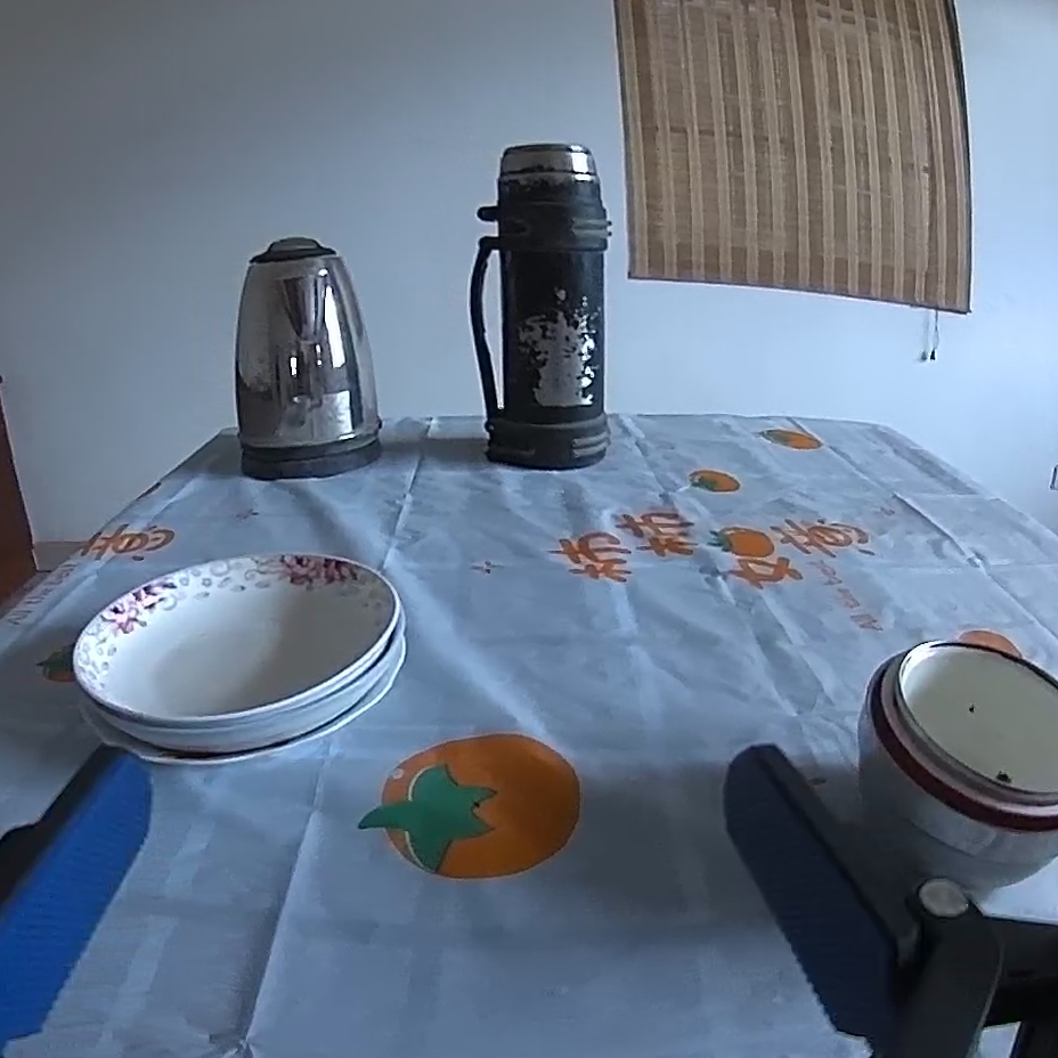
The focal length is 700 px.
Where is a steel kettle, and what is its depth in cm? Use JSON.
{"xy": [304, 357], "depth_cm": 69.2}
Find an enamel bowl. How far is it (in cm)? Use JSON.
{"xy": [995, 758], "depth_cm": 24.2}
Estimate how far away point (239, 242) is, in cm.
187.1
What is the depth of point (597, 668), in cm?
38.6
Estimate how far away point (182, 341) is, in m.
2.02
